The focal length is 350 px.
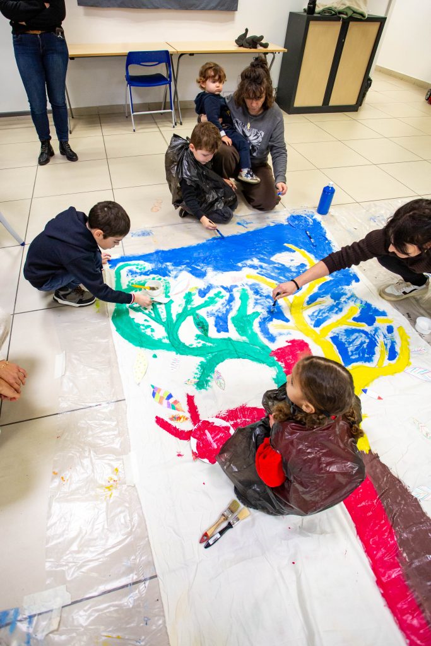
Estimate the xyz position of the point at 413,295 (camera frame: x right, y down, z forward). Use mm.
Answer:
(1147, -159, 2004)

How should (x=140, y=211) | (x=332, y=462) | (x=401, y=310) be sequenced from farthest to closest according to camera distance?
(x=140, y=211) > (x=401, y=310) > (x=332, y=462)

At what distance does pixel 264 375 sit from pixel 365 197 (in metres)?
2.07

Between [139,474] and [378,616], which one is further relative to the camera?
[139,474]

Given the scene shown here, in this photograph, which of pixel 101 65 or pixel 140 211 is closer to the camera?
pixel 140 211

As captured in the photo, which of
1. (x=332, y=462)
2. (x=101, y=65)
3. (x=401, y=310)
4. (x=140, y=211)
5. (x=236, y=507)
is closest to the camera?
(x=332, y=462)

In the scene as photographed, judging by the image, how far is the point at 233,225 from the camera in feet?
8.16

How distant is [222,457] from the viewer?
3.96 ft

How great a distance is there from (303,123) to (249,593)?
457 centimetres

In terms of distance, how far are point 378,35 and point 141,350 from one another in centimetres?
475

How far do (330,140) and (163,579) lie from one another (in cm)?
412

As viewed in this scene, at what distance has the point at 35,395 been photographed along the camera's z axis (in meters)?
1.49

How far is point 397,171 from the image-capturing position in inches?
127

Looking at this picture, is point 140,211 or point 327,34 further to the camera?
point 327,34

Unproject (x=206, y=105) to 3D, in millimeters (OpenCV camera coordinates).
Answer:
(-63, -1565, 2486)

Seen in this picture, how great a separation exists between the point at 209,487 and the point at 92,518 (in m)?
0.41

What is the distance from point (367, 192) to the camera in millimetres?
2926

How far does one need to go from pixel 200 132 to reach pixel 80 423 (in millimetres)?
1696

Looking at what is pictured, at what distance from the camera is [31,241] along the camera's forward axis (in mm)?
2287

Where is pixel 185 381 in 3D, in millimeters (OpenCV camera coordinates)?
(-133, 264, 1552)

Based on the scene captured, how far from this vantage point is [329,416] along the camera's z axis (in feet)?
3.11

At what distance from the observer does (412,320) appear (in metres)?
1.92

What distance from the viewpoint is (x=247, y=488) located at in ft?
3.88
